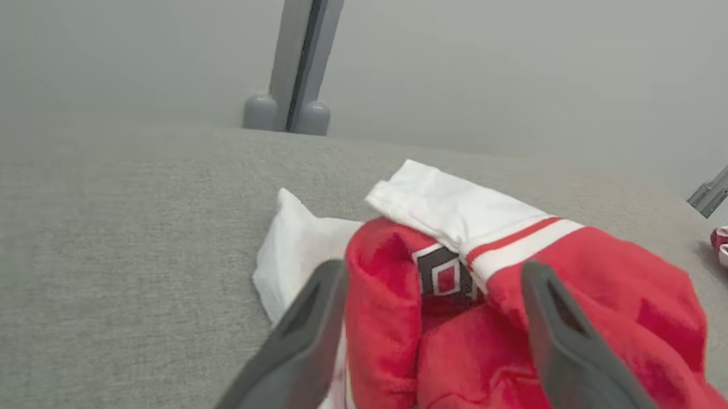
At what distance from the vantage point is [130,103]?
590 mm

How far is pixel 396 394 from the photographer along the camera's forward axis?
0.151m

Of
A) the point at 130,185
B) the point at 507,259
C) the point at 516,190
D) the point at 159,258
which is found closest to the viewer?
the point at 507,259

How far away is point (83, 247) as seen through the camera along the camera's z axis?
0.723 feet

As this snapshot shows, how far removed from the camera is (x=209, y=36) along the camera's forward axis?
0.565 meters

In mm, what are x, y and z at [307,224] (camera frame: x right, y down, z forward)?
(-27, 10, 237)

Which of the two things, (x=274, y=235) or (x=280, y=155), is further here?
(x=280, y=155)

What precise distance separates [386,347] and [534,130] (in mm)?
712

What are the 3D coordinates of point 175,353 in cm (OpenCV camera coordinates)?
(-7.2, 5.8, 18.7)

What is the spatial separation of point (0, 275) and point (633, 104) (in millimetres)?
909

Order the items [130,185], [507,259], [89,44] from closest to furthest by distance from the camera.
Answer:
[507,259], [130,185], [89,44]

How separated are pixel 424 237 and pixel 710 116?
1032 millimetres

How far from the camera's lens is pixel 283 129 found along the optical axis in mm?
660

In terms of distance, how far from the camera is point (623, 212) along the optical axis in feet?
1.355

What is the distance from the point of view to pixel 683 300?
14.4cm

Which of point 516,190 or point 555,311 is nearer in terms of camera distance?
point 555,311

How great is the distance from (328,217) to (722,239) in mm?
366

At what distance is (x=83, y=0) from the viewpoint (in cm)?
51.5

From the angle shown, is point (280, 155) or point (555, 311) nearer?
point (555, 311)

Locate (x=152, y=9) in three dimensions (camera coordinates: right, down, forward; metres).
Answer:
(-0.217, -0.202, 0.535)

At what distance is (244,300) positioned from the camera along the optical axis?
0.708 feet

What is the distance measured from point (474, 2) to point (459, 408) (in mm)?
595

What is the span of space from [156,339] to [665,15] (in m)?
0.839
